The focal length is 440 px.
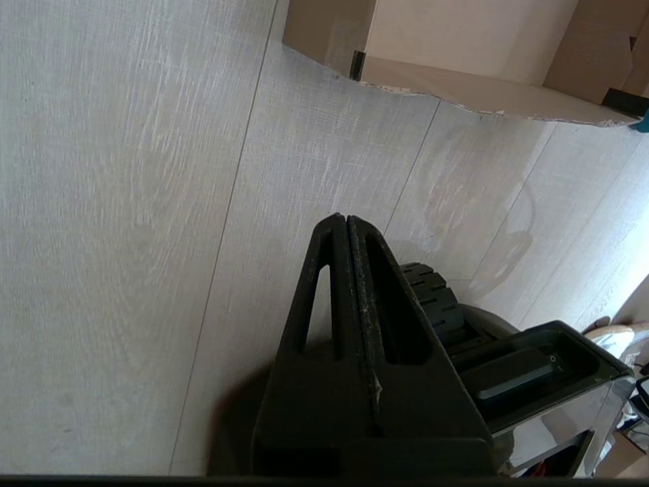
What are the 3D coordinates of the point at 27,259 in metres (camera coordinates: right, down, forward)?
(-0.234, 0.012, 0.334)

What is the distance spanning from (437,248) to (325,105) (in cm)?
26.1

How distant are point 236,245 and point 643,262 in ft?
2.666

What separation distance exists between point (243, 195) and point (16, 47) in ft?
0.624

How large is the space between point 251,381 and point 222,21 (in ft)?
1.352

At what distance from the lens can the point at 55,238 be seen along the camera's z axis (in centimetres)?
33.5

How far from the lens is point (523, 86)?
1.475 ft

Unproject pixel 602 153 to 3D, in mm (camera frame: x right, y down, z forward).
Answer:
(372, -120, 599)

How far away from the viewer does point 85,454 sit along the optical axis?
1.616 feet

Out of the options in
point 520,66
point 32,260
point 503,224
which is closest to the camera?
point 32,260

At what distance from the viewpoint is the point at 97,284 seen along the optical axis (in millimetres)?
375

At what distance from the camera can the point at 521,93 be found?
1.340 feet

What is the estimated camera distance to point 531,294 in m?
0.731

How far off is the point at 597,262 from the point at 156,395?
2.401 ft

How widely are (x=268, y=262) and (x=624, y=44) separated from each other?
0.390m

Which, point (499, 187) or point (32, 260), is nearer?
point (32, 260)

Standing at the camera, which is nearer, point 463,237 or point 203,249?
point 203,249

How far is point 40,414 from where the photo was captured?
43.0cm

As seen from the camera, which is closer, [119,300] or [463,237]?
[119,300]

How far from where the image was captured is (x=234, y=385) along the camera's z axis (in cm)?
53.9

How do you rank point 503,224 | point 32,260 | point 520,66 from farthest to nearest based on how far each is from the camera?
point 503,224, point 520,66, point 32,260

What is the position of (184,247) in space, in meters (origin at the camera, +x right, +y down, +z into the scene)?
(-0.127, 0.004, 0.393)

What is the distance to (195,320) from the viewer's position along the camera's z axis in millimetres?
449
